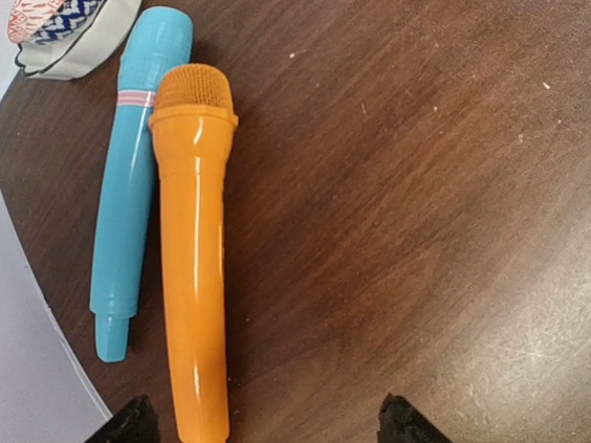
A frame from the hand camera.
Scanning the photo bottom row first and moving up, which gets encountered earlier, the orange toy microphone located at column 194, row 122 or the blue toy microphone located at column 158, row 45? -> the orange toy microphone
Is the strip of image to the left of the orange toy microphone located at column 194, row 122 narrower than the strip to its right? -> yes
